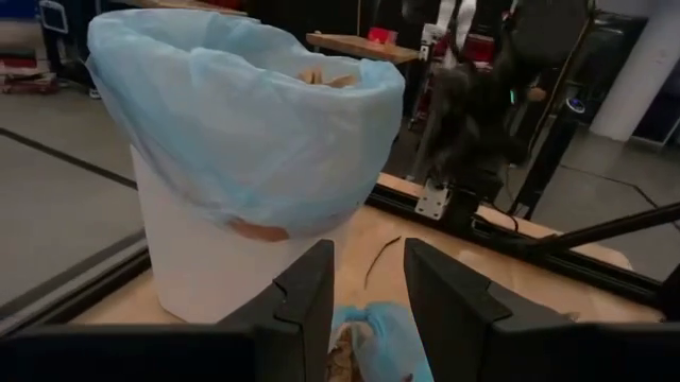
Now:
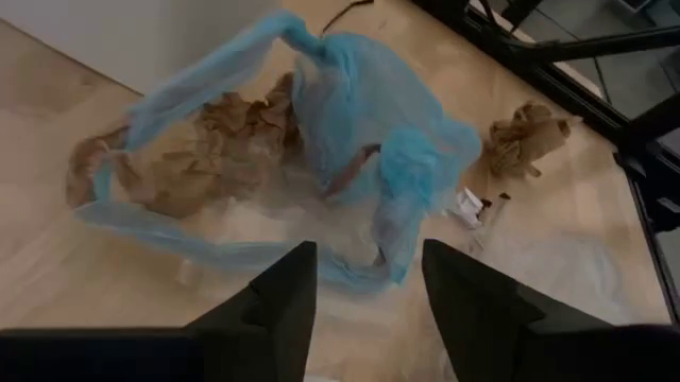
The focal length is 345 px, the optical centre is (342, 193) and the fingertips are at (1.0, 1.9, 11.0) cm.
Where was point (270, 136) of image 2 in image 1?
[342, 375]
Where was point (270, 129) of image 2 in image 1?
[341, 371]
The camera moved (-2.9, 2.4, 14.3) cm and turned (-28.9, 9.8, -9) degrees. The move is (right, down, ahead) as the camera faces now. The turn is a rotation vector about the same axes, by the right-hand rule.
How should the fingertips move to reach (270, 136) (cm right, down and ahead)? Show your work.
Same point in image 1: (342, 375)
Lens distortion: too large to triangulate
Depth by eye ≈ 21.9 cm
Right of the camera = (x − centre x) × depth / focal length = (270 − 342) × 21.9 / 345 = -4.6 cm
Down from the camera = (y − centre y) × depth / focal length = (136 − 193) × 21.9 / 345 = -3.6 cm
Offset = (right, down, depth) − fingertips = (-4.6, -3.6, 21.9) − (1.0, 1.9, 11.0) = (-5.6, -5.5, 10.9) cm
Between the fingers? no
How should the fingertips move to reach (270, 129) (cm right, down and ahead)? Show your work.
Same point in image 1: (341, 371)
Lens distortion: small
With the camera's turn undone = (341, 371) rotated by (28.9, -9.8, 9) degrees = (271, 178)
Disparity in y = 178 − 129 = 49 px
Pixels from centre = 178 − 193 = -15 px
Depth = (focal length × move down − pixels from centre × move ahead) / disparity = (345 × 2.4 − (-15) × 14.3) / 49 = (828 − (-214.5)) / 49 = 1042.5 / 49 = 21.3 cm
Right of the camera = (x − centre x) × depth / focal length = (270 − 342) × 21.3 / 345 = -4.4 cm
Down from the camera = (y − centre y) × depth / focal length = (129 − 193) × 21.3 / 345 = -4.0 cm
Offset = (right, down, depth) − fingertips = (-4.4, -4.0, 21.3) − (1.0, 1.9, 11.0) = (-5.4, -5.9, 10.3) cm
Between the fingers? no
